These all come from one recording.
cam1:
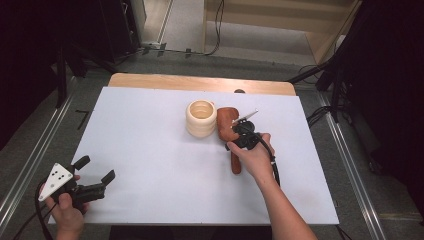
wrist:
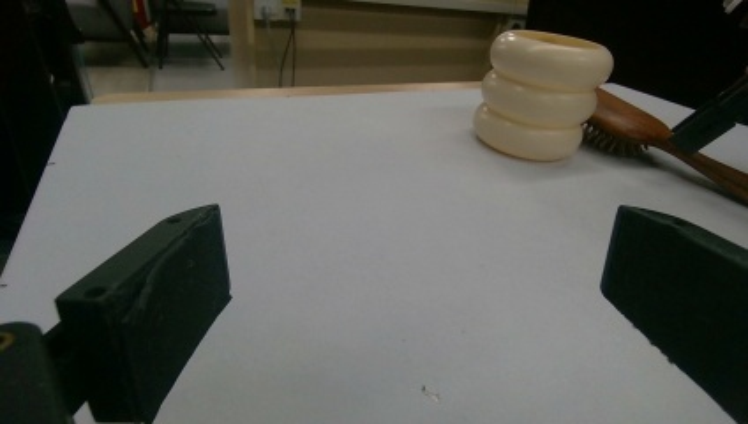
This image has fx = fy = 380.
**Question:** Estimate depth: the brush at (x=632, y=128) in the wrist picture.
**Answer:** 14.4 inches

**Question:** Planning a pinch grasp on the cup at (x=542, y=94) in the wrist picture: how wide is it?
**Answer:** 3.9 inches

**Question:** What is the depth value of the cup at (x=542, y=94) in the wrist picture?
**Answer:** 12.7 inches

